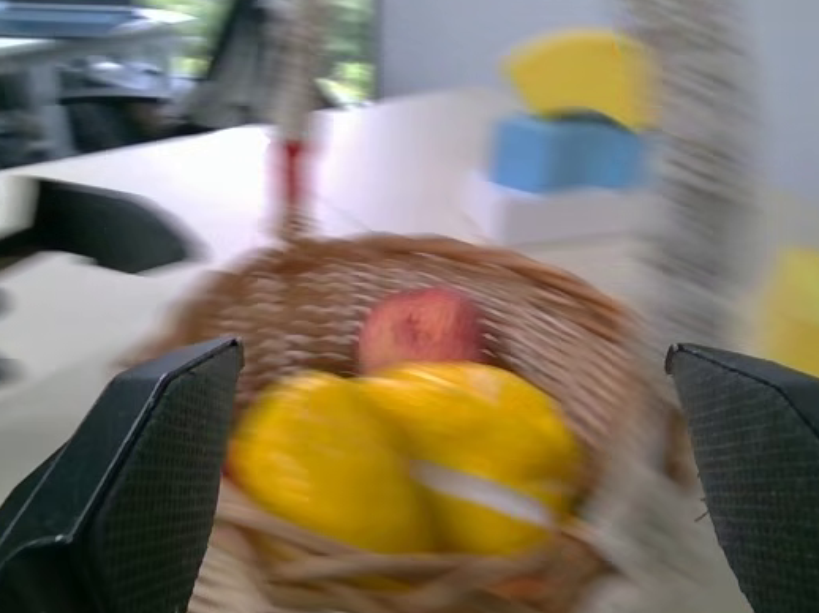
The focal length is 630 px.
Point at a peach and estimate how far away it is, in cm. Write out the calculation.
Location: (419, 326)
Opposite edges: (359, 335), (481, 322)
Apparent span = sqrt((481 - 359)^2 + (335 - 322)^2) = 123 px
Actual span ≈ 5.4 cm
Distance from the camera = focal length * actual span / apparent span = 630 * 5.4 / 123 = 27.7 cm
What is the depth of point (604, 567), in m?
0.134
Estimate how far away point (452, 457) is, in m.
0.202
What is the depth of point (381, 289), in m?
0.287
